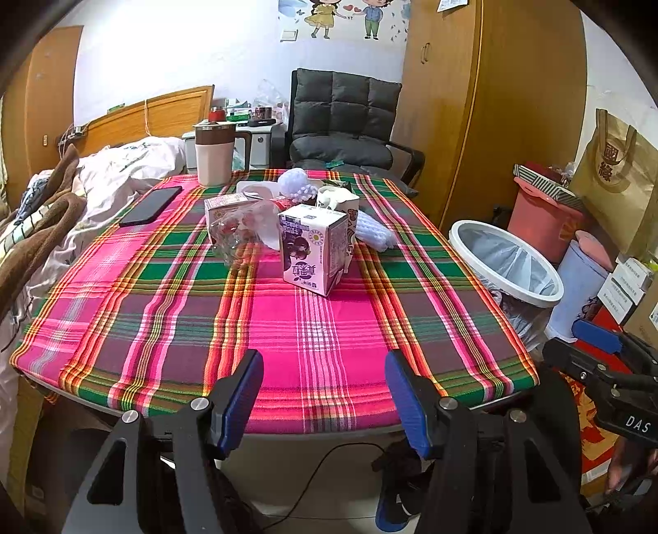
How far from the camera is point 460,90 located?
0.503 metres

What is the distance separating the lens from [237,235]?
23.7cm

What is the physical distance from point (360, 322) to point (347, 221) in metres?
0.089

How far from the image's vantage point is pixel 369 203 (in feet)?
1.463

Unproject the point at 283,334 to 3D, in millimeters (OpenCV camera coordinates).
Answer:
(-34, 38, 197)

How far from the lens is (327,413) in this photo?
144 mm

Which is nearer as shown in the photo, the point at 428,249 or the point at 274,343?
the point at 274,343

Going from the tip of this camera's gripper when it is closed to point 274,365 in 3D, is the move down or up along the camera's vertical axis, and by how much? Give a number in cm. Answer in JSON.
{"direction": "down", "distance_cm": 2.2}

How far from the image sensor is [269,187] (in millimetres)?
317

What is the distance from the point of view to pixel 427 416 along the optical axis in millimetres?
69

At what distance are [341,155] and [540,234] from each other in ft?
2.498

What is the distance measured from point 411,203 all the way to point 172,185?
53.0 cm

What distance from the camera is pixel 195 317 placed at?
20.0cm

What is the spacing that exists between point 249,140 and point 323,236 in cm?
37.7

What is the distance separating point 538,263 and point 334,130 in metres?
0.866

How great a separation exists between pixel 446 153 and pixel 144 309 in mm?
852

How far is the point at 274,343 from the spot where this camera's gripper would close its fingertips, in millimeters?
73

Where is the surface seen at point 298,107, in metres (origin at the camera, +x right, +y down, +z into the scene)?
(-0.106, -0.694, 0.785)

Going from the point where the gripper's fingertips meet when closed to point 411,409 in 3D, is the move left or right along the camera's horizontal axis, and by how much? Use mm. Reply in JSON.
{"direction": "right", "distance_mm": 30}

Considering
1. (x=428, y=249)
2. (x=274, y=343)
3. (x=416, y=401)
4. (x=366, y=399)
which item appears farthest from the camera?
(x=428, y=249)

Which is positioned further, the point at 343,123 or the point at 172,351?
the point at 343,123

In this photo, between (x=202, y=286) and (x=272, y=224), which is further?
(x=272, y=224)

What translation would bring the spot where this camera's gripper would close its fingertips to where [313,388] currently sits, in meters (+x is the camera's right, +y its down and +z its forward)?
(-0.009, 0.034, 0.032)

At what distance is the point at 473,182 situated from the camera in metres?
0.649

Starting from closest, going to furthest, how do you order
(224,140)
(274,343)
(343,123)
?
(274,343), (224,140), (343,123)

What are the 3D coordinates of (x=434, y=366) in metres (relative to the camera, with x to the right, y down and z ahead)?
(0.088, 0.064, 0.185)

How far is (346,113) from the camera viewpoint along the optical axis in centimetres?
81.2
